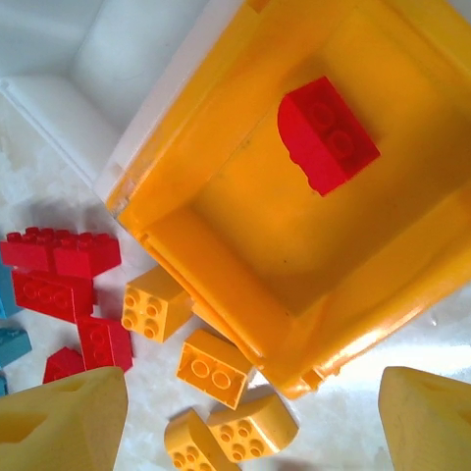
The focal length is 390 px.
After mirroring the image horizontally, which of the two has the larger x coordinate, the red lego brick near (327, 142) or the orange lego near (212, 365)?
the orange lego
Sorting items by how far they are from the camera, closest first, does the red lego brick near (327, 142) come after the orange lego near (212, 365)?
no
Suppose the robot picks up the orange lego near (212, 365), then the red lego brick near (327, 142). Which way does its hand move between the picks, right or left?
right
